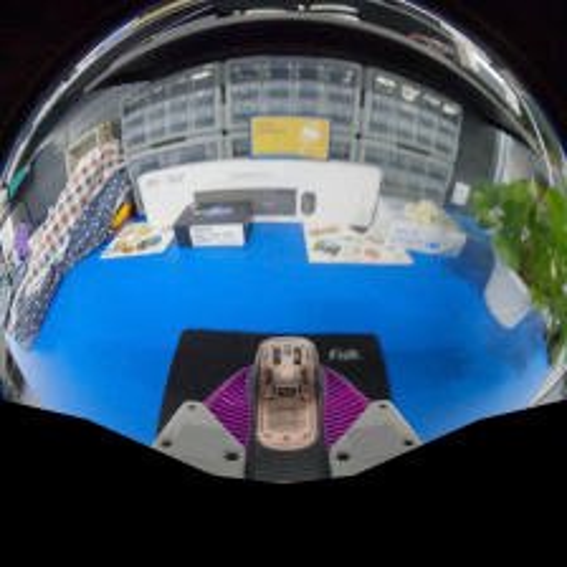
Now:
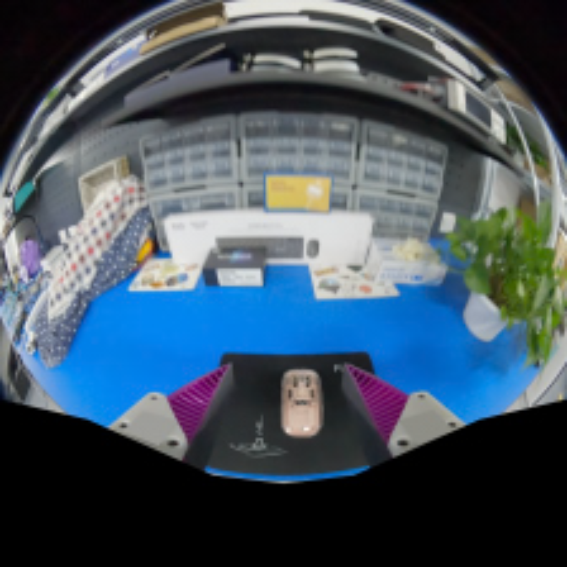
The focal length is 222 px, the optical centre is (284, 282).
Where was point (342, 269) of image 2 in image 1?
[344, 230]
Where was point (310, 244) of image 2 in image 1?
[304, 197]
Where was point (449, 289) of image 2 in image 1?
[468, 262]
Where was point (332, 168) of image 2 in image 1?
[332, 113]
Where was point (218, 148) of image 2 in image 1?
[201, 96]
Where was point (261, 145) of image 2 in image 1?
[249, 90]
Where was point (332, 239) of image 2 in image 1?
[332, 193]
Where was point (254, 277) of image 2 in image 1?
[233, 234]
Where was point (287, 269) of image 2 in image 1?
[276, 227]
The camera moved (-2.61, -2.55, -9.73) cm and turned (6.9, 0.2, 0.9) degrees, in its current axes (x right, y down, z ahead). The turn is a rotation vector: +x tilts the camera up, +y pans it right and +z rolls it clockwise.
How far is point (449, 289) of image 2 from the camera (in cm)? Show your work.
In image 1: (468, 262)
Lens distortion: too large to triangulate
Estimated depth ≈ 50.5 cm
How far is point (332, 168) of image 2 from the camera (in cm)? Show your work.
In image 1: (332, 113)
Lens distortion: too large to triangulate
Estimated depth ≈ 49.4 cm
